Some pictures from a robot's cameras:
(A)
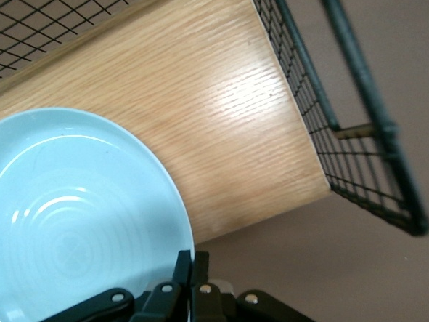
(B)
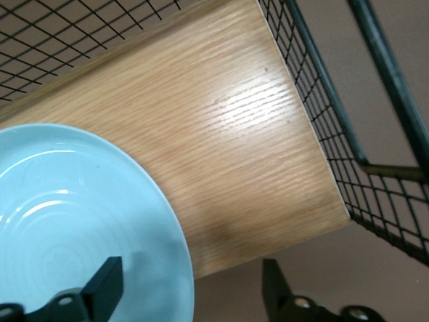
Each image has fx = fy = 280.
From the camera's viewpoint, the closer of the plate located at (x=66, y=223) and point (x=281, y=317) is point (x=281, y=317).
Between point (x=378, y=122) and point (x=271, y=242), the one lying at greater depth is point (x=378, y=122).
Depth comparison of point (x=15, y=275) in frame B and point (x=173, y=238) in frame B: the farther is point (x=15, y=275) in frame B.
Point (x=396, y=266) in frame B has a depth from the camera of 0.296 m.
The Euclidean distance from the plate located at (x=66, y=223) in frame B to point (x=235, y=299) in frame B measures 0.226 m.
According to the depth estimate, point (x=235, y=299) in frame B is 0.327 m from the camera.
